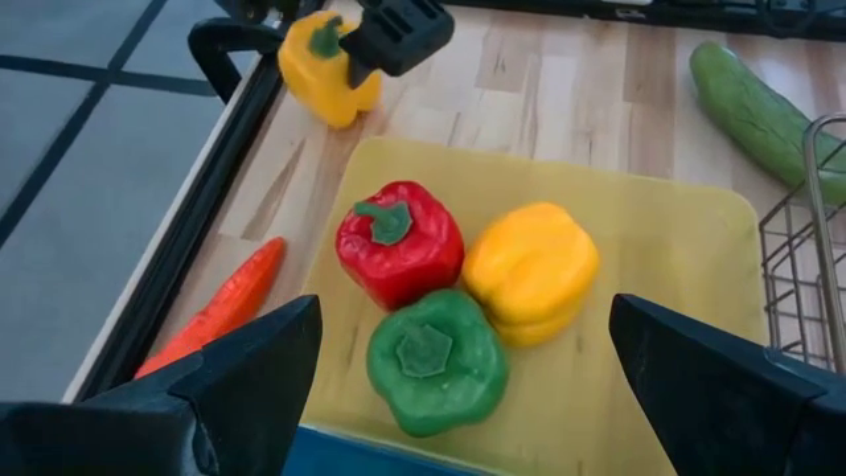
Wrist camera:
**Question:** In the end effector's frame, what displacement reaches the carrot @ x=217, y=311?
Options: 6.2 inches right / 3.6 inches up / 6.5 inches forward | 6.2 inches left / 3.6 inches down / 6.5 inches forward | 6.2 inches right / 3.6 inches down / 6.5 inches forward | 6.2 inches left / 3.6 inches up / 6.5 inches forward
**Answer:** 6.2 inches left / 3.6 inches down / 6.5 inches forward

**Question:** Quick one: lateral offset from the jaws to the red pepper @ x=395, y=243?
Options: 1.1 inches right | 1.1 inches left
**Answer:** 1.1 inches left

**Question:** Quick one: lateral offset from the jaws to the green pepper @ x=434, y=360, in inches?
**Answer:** 0.3 inches left

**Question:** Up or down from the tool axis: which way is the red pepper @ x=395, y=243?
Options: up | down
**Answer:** down

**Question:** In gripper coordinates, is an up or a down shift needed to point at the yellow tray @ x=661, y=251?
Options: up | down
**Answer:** down

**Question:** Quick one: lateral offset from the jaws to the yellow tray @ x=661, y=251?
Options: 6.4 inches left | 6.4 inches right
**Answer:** 6.4 inches right

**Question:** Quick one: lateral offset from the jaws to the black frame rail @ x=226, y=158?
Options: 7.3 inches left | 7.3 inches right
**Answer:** 7.3 inches left

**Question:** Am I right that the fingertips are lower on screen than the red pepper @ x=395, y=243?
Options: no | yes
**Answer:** yes

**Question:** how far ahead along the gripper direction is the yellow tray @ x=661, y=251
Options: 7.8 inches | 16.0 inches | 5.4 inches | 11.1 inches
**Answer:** 7.8 inches

